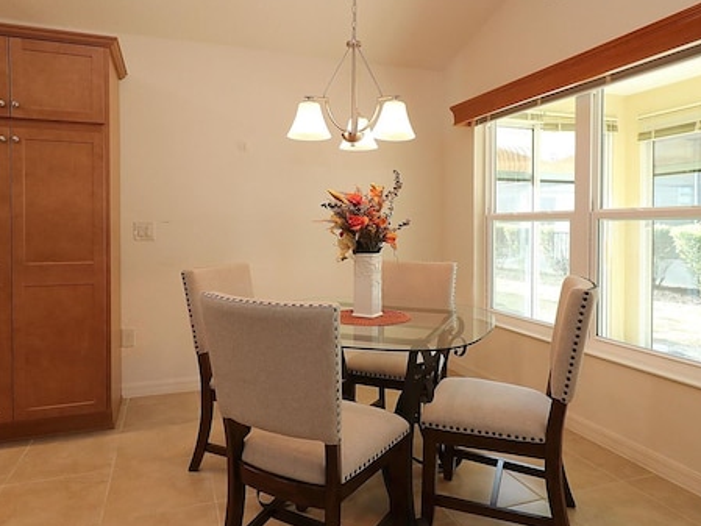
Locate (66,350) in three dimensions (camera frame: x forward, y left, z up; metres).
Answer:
(2.73, 1.54, -0.47)

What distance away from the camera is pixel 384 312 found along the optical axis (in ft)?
8.05

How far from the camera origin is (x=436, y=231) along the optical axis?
4187mm

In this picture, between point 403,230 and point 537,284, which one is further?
point 403,230

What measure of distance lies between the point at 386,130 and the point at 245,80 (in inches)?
72.6

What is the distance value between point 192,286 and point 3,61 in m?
1.54

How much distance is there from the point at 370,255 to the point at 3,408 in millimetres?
2099

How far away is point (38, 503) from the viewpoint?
82.9 inches

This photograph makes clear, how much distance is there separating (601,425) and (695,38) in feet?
6.18

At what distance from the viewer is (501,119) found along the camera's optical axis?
3.53 meters

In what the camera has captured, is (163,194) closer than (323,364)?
No

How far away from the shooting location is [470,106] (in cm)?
358

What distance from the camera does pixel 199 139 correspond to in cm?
349

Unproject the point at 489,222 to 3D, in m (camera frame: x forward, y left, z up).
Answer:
(3.77, -1.02, 0.30)

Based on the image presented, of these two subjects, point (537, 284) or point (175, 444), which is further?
point (537, 284)

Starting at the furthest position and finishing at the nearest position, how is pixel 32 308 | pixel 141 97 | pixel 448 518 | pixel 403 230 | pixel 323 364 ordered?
pixel 403 230, pixel 141 97, pixel 32 308, pixel 448 518, pixel 323 364

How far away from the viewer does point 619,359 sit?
263cm

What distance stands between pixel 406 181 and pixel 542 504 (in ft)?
8.52

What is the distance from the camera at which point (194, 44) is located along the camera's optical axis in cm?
345

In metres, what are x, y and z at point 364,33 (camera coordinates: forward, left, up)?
(3.56, -0.10, 1.60)

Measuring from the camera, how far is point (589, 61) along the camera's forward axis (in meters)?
2.63

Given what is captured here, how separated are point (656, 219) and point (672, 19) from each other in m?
0.89

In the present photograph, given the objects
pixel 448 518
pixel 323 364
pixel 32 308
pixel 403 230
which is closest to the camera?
pixel 323 364
